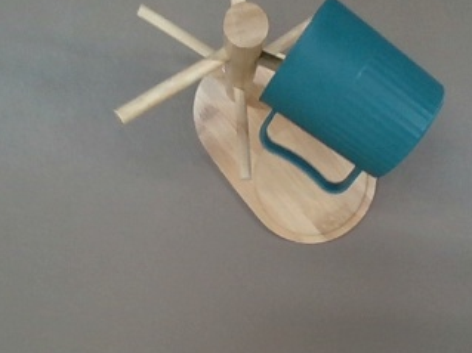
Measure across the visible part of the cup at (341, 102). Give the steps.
Physical size ≈ 9.4 cm
Edge pixels: (284, 62), (410, 150)
Apparent size = √((410 - 284)² + (150 - 62)²) = 154 px
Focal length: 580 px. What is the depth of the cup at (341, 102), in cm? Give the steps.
Depth = focal length · physical size / apparent size = 580 · 9.4 / 154 = 35.4 cm
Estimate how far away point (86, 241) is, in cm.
58.9
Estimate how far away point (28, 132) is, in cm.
57.0
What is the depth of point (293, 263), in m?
0.62
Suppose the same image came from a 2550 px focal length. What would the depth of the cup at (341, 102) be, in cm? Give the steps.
Depth = focal length · physical size / apparent size = 2550 · 9.4 / 154 = 155.6 cm
